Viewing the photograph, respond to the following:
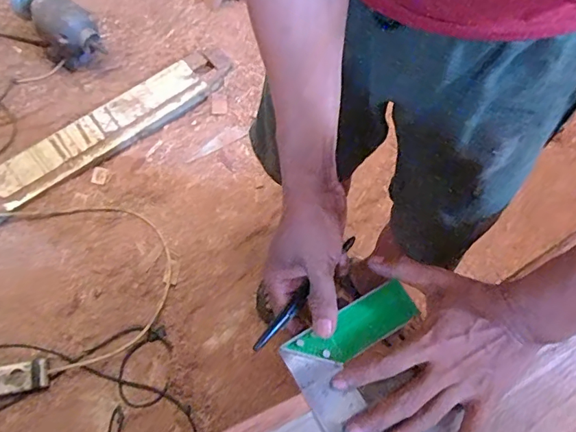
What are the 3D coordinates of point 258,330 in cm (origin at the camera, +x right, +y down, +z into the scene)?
(-7.8, 29.6, 119.6)

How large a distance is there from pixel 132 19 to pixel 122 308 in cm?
104.8

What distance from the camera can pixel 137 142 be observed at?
1.336m

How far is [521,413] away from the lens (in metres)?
0.400

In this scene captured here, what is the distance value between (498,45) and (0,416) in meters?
1.223

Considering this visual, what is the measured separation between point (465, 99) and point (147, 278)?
3.049ft

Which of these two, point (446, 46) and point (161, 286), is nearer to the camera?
point (446, 46)

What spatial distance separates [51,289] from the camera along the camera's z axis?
1172 mm

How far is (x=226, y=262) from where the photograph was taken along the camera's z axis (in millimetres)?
1229

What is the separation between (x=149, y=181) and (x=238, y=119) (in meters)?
0.327

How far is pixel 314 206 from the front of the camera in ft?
1.278

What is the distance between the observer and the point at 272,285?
40.8cm

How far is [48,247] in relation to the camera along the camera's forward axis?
121.3cm

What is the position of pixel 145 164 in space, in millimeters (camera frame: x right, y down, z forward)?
(-410, -148, 1312)

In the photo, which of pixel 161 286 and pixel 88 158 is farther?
pixel 88 158

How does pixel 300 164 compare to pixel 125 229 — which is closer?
pixel 300 164

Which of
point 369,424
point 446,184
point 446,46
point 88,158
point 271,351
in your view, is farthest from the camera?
point 88,158

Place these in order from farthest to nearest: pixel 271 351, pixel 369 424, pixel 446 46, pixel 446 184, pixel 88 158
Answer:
pixel 88 158
pixel 271 351
pixel 446 184
pixel 446 46
pixel 369 424

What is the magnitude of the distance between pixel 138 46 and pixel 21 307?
0.928m

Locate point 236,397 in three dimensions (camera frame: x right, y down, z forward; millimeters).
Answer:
(-126, 444, 1129)

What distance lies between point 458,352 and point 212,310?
0.895m

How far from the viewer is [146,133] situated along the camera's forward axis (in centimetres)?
135.4

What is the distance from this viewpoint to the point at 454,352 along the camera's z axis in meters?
0.367
